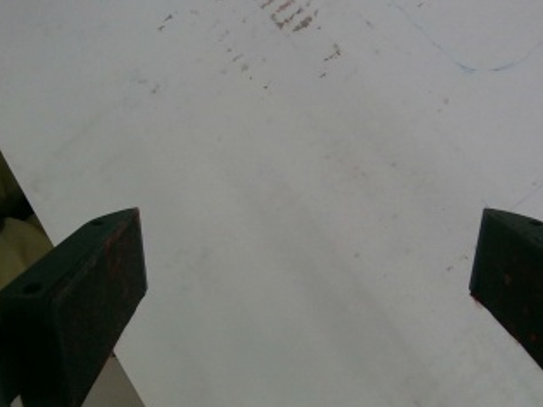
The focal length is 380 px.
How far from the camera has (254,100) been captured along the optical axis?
11.23 inches

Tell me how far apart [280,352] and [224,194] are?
11.5 cm

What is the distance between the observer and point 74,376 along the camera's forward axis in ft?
0.219

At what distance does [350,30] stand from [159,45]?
0.153 m

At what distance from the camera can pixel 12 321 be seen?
0.061 m

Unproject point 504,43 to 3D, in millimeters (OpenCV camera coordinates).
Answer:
(170, -116, 271)

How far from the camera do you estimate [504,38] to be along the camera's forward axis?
27.2 centimetres

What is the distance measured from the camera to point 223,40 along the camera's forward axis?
298 mm

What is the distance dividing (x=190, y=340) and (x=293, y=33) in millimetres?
241

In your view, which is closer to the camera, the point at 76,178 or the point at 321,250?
the point at 321,250

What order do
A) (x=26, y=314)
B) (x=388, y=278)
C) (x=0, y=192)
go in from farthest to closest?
(x=0, y=192)
(x=388, y=278)
(x=26, y=314)

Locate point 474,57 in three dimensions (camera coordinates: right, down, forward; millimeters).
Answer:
(148, -106, 271)

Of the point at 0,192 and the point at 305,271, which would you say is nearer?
the point at 305,271

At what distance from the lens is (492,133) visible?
0.847 feet

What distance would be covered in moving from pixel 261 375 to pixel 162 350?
2.74 inches

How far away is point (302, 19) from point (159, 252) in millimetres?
209

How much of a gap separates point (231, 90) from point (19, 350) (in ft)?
0.830

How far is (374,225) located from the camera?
0.838ft

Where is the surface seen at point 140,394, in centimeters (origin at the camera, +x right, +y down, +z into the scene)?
(-8.9, 13.0, 25.4)

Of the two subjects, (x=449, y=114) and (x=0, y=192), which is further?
(x=0, y=192)

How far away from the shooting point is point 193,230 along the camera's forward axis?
0.271 m

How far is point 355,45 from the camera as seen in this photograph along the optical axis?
0.935ft

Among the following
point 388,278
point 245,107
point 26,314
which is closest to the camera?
point 26,314
